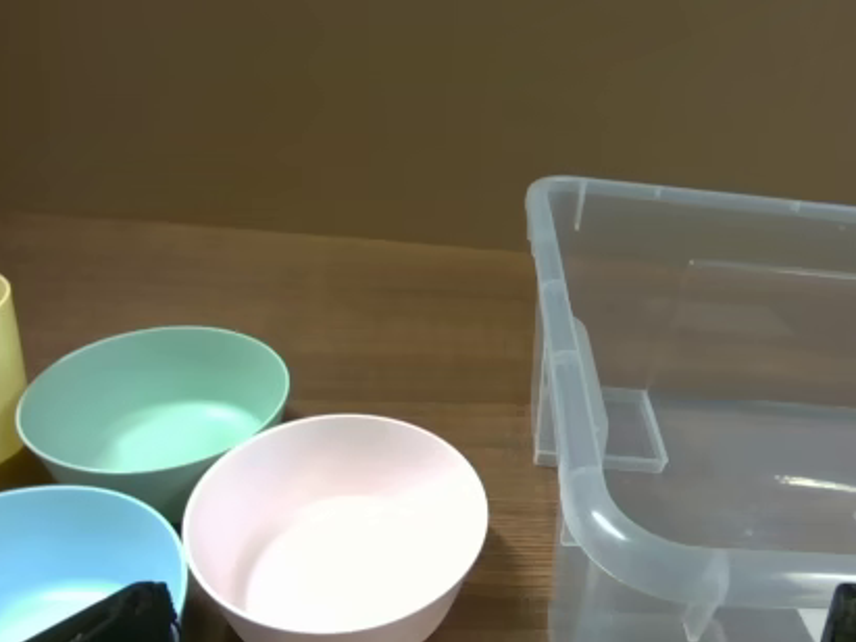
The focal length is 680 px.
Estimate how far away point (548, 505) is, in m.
0.346
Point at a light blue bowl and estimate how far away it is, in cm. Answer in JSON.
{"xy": [9, 561], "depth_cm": 26.3}
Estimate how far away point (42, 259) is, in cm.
51.3
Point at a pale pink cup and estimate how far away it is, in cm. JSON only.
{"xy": [338, 511], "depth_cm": 32.2}
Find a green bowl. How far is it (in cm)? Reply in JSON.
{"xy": [157, 397], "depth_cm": 37.2}
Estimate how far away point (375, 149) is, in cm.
56.5
